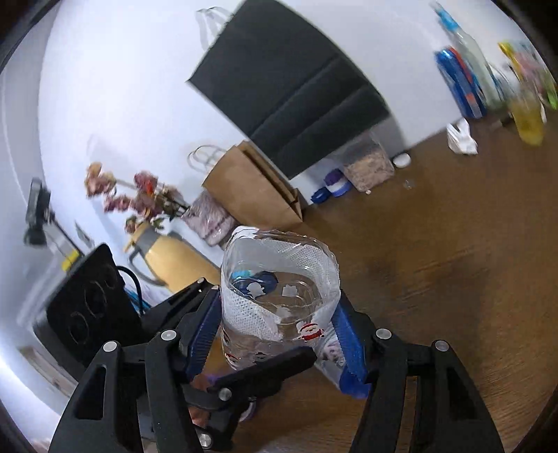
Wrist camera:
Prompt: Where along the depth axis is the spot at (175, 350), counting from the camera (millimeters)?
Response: 68 millimeters.

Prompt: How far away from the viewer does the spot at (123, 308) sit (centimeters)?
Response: 12 centimeters.

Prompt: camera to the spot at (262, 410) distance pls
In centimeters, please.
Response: 22 centimeters.

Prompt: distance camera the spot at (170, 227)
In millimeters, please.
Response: 781 millimeters.

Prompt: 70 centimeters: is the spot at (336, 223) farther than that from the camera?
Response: No.

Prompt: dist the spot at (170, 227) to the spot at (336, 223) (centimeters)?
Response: 65 centimeters.

